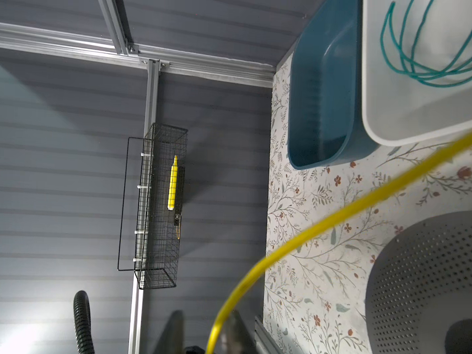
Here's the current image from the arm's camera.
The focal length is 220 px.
If an object sitting exactly at the photo's centre swapped places with the dark blue tray at x=329, y=139, which way would that object move, right or left?
Right.
From the camera's view, which way, left or right, would the grey perforated plastic spool at x=456, y=270 need to slide to meet the gripper?
Left.
Hooking the grey perforated plastic spool at x=456, y=270 and towing it rightward across the picture would take it which way, away from the centre or toward the centre?
Away from the centre.
